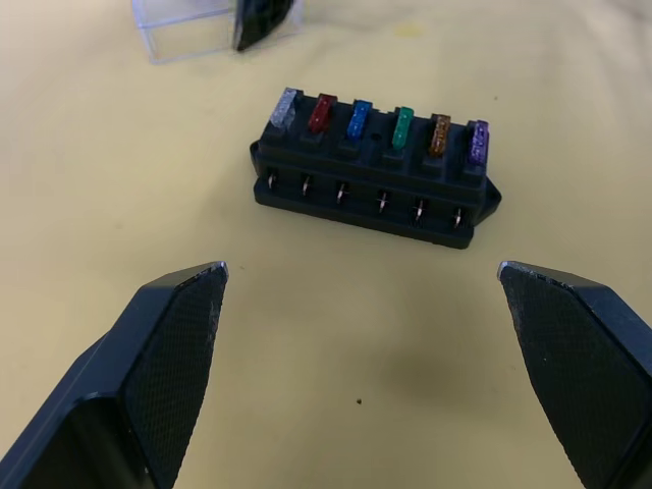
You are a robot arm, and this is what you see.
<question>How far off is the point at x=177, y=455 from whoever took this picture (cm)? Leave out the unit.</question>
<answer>7.1</answer>
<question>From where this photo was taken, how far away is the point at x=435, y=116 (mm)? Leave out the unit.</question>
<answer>169</answer>
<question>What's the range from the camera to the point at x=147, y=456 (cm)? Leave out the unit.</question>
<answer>6.2</answer>
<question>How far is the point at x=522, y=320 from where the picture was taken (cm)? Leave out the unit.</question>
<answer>9.3</answer>
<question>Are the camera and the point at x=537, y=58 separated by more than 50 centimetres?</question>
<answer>No.</answer>
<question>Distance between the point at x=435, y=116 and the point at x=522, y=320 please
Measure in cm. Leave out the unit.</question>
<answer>10.4</answer>
